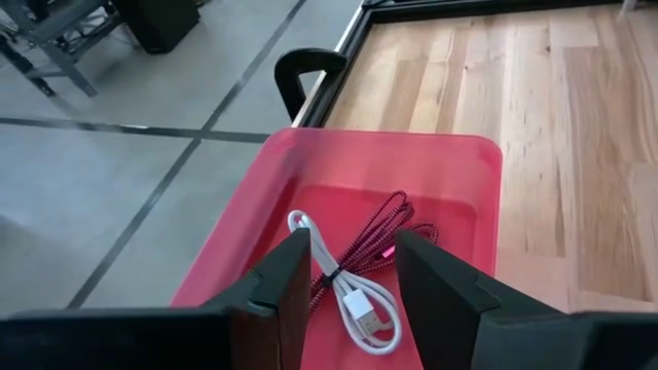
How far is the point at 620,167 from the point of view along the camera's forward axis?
0.849ft

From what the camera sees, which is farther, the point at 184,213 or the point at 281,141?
the point at 184,213

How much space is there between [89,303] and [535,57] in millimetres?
1722

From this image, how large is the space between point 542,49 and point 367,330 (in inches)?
14.15

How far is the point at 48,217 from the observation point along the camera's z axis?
182.0cm

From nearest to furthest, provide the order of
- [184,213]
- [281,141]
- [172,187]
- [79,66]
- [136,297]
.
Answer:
[281,141] → [136,297] → [184,213] → [172,187] → [79,66]

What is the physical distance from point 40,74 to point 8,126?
498mm

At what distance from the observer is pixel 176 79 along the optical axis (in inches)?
97.37

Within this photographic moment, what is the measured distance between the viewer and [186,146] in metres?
1.911

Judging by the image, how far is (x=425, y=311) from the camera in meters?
0.083

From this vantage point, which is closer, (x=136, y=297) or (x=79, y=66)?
(x=136, y=297)

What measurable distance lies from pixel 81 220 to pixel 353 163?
196.8 cm

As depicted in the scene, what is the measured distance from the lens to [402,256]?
0.321 feet

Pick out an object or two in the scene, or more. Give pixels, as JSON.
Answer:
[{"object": "dark red cable", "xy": [386, 231]}, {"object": "white cable", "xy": [344, 293]}]

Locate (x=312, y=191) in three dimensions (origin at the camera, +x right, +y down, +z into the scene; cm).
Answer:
(-1.9, 0.3, 32.4)

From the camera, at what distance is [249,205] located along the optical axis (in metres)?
0.280

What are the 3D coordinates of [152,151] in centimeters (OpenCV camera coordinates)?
(-106.2, -21.7, 196.4)

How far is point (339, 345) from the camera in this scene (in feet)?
0.736
